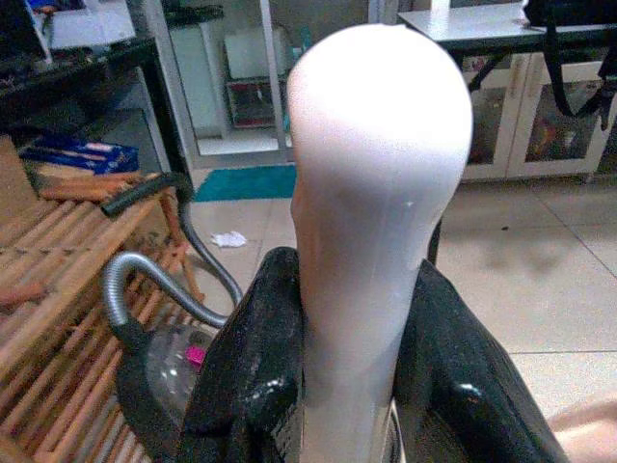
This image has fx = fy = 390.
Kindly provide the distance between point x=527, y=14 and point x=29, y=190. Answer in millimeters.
Around 1069 mm
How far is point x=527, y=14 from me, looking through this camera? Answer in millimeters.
Around 726 mm
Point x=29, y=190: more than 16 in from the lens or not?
Yes
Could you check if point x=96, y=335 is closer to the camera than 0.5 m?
No
